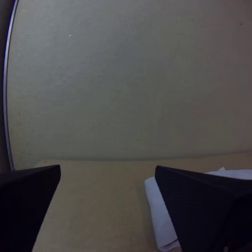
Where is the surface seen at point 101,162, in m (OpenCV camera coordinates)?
(-0.089, 0.132, 0.571)

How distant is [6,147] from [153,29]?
769 mm

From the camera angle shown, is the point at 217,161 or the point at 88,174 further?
the point at 217,161

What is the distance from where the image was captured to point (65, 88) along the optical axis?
1.754ft

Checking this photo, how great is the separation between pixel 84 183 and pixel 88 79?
346mm

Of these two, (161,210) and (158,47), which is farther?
(158,47)

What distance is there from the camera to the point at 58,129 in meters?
0.56

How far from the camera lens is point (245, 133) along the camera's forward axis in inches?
24.91

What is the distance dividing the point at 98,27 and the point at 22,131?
0.50 meters

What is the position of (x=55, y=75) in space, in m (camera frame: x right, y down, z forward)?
(-0.249, -0.183, 0.522)

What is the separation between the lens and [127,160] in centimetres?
59.8

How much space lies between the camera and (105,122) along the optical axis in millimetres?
569

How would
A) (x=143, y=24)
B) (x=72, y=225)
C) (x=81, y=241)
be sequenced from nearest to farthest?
(x=81, y=241), (x=72, y=225), (x=143, y=24)

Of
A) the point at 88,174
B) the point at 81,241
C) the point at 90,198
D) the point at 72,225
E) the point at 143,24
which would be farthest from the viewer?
the point at 143,24

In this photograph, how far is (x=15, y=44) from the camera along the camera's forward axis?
0.48 meters

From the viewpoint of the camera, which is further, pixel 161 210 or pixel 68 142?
pixel 68 142

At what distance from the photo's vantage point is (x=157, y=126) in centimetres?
59.0

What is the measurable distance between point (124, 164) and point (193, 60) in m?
0.48

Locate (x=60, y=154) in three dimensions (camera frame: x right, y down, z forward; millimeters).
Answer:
(-244, 109, 570)

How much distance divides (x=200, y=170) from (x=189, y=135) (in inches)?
6.69

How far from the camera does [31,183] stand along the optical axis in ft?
0.20

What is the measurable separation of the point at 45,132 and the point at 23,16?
50.9 centimetres

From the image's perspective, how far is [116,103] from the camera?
56.3 centimetres
